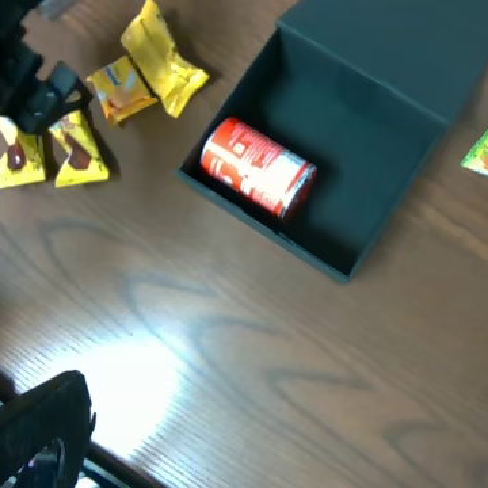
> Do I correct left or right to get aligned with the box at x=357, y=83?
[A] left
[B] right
[B] right
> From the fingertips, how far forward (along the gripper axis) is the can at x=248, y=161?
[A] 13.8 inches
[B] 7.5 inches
[A] 13.8 inches
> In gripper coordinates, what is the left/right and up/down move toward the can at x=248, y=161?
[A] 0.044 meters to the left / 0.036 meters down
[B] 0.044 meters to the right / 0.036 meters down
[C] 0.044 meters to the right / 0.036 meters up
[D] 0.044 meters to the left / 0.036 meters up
[A] 0.044 meters to the left / 0.036 meters down
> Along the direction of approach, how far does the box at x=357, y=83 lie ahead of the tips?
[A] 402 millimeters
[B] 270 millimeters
[A] 402 millimeters
